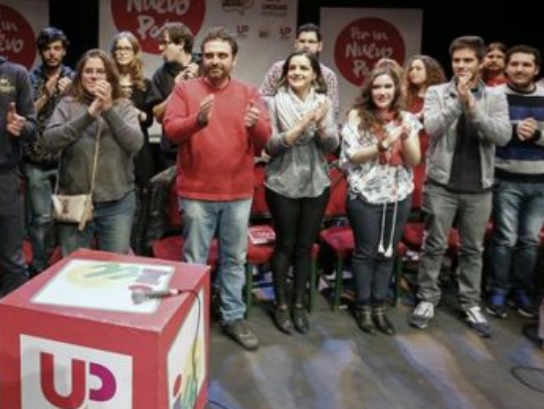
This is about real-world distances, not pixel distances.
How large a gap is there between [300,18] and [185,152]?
285 centimetres

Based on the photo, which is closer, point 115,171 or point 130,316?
point 130,316

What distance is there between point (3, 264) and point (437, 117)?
228 cm

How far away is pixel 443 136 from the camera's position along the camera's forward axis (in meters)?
3.34

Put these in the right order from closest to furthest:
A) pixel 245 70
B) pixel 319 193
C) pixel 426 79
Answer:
pixel 319 193 < pixel 426 79 < pixel 245 70

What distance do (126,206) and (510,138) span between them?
201cm

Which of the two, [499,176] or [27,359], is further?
[499,176]

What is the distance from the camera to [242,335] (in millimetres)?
3090

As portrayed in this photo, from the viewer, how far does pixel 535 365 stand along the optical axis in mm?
3056

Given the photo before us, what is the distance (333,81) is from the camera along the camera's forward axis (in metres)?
3.35

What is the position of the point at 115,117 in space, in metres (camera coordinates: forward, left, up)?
(2.65, 0.69, 0.38)

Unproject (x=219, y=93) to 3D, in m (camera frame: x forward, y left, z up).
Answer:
(2.88, 0.25, 0.52)

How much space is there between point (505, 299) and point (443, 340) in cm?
63

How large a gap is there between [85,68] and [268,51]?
247cm

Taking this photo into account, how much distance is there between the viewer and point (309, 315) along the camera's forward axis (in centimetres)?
356

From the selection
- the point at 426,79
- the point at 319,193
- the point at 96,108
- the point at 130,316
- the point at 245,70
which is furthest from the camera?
the point at 245,70

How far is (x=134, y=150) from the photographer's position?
2.76 metres

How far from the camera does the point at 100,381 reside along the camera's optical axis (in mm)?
1741

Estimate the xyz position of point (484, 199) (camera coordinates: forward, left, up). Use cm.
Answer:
(337, -113, 3)

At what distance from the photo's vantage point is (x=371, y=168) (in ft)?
10.3

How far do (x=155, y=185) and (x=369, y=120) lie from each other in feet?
3.88

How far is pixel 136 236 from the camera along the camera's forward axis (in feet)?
11.0
